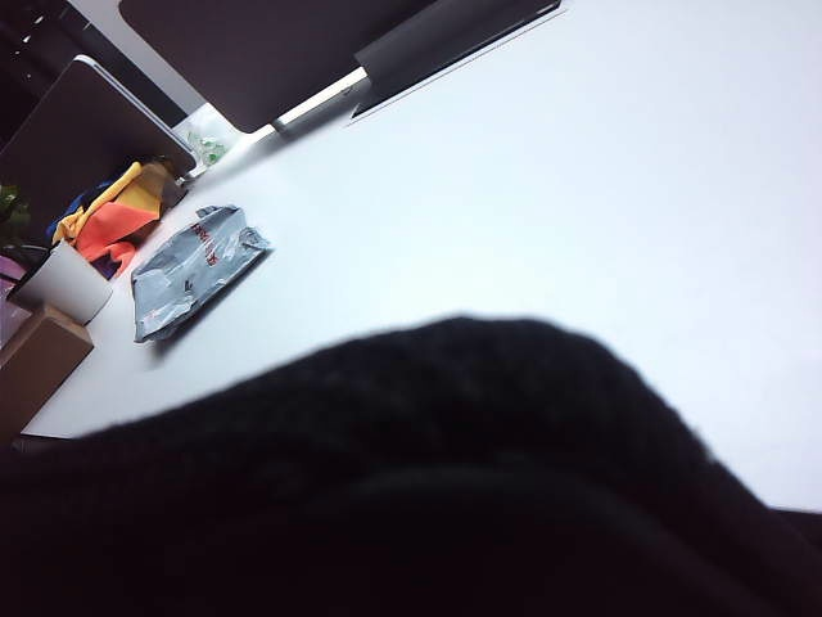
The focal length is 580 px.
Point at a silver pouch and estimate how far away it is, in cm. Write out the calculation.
Location: (194, 269)
Endpoints: (133, 315), (245, 221)
Size in the image = sqrt((245 - 133)^2 + (315 - 221)^2) = 146 px
Actual size ≈ 21.5 cm
Distance = focal length * actual size / size in the image = 580 * 21.5 / 146 = 85.4 cm
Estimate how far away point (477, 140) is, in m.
0.63
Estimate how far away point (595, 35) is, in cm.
61.6
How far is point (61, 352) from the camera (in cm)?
113.3
